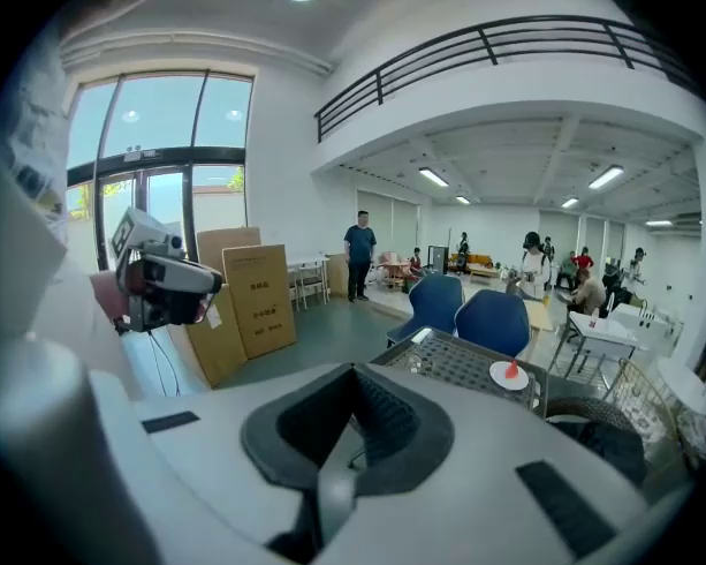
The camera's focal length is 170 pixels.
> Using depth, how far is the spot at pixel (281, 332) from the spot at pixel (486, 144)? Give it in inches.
150.1 inches
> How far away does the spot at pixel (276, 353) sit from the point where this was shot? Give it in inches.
65.0 inches
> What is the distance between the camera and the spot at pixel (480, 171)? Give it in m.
2.784 metres
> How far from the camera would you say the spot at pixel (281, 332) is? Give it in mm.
1695 millimetres
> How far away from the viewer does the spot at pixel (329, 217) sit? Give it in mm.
3481 millimetres
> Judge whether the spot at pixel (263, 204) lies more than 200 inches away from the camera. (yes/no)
No
